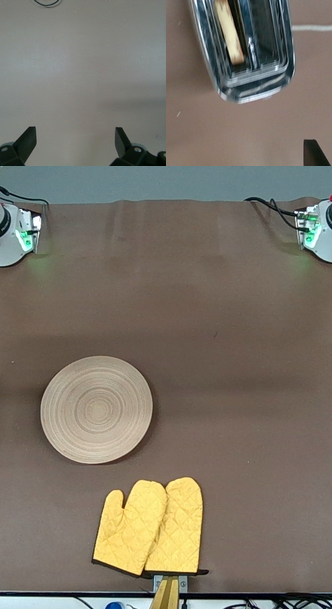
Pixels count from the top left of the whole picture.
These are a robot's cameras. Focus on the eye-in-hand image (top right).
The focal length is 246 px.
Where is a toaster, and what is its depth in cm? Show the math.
Position in the image: (237, 87)
Endpoints: (197, 33), (289, 17)
Size in pixels = √((289 − 197)² + (33 − 17)²) = 93 px
Actual size ≈ 15.6 cm
Depth = focal length × actual size / size in pixels = 246 × 15.6 / 93 = 41.3 cm
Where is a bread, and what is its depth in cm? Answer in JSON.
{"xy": [229, 36], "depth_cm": 39.4}
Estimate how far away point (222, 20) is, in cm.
38.6
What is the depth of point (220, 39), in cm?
38.9
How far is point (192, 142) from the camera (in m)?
0.62
